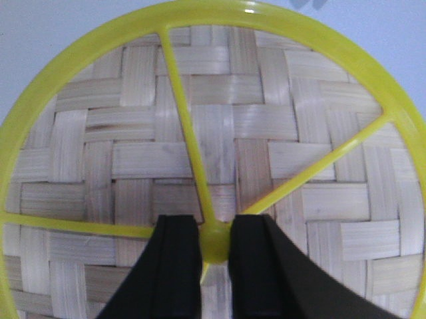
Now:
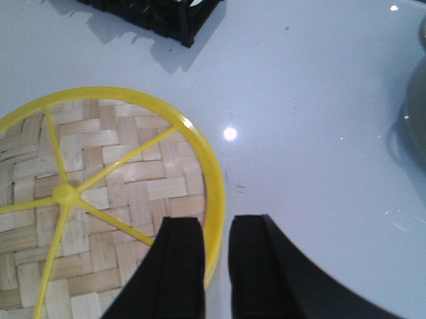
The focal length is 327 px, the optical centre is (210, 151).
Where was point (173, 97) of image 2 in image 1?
hidden
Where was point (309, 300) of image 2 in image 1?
on the gripper
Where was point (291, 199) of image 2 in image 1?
out of view
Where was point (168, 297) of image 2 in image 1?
on the gripper
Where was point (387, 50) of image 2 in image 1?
out of view
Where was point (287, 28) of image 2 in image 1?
out of view
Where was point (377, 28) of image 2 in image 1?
out of view
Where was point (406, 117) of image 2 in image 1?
out of view
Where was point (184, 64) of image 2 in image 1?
out of view
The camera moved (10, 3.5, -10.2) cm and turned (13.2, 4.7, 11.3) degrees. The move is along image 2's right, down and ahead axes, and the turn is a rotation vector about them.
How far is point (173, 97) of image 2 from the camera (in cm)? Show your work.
In image 1: hidden, so can't triangulate
Estimated depth ≈ 45.0 cm
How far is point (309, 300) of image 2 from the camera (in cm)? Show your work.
In image 1: it moves with the camera, so can't triangulate
Estimated depth ≈ 6.9 cm
